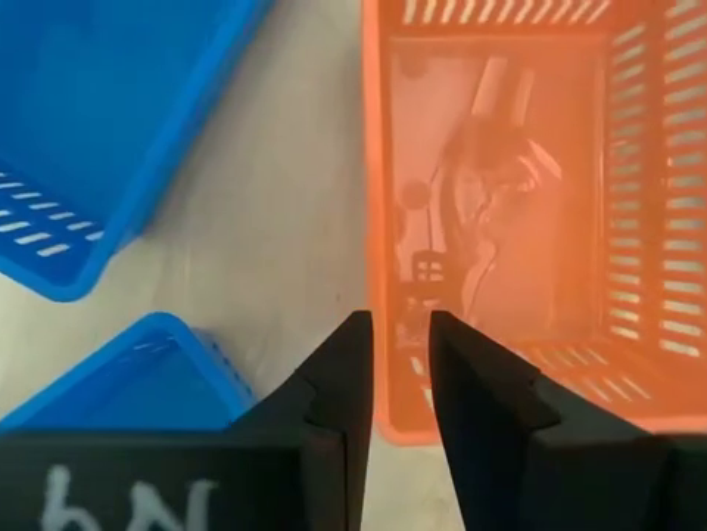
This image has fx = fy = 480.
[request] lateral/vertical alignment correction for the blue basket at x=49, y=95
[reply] Left: 12.1 cm and up: 5.3 cm
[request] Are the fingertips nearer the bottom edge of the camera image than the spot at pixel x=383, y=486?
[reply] No
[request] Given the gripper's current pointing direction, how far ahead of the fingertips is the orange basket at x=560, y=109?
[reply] 10.1 cm
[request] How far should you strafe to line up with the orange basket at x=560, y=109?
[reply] Right: 7.3 cm
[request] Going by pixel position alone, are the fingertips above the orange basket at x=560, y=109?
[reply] No
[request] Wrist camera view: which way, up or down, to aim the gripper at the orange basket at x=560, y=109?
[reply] Up
